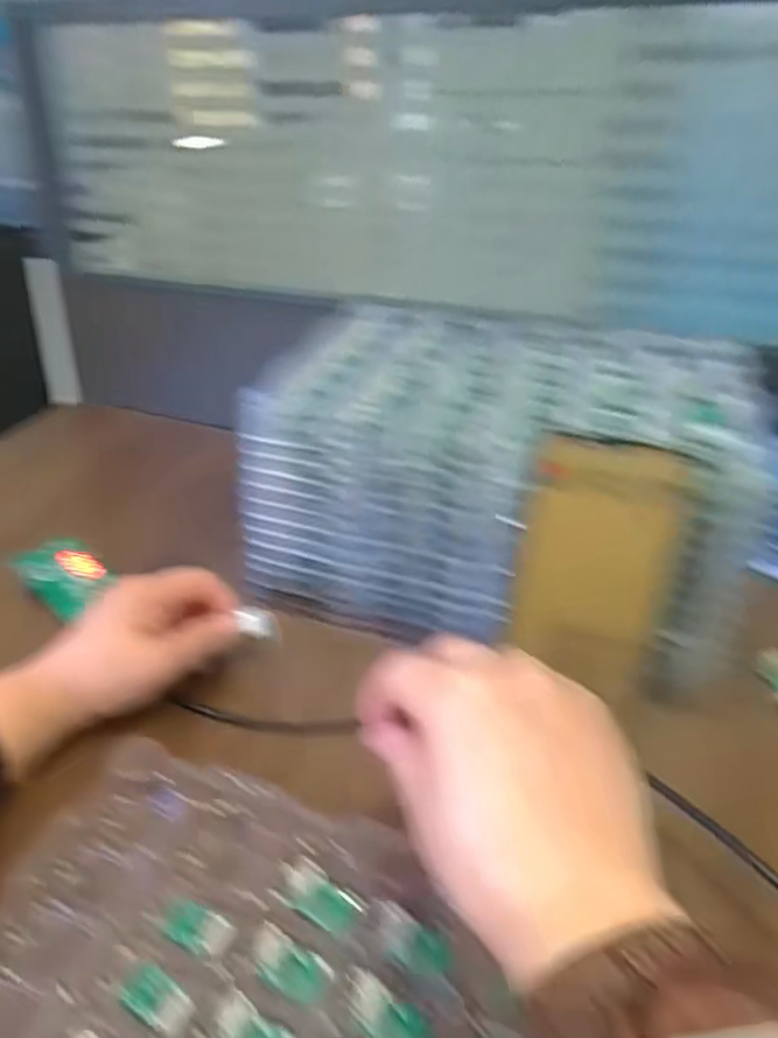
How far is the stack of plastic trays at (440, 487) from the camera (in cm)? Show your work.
Opposite edges: (237, 463), (763, 524)
True span ≈ 35.1 cm
Apparent span = √((763 − 237)² + (524 − 463)²) = 530 px
Focal length ≈ 740 px
Distance = focal length × true span ÷ apparent span = 740 × 35.1 ÷ 530 = 49.0 cm
